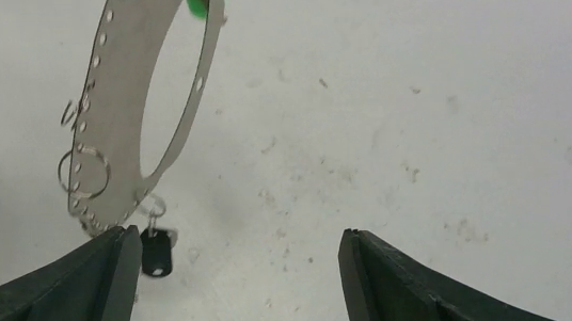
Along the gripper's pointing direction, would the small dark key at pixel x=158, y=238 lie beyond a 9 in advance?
no
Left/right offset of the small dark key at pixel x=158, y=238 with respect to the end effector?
left by 68 mm
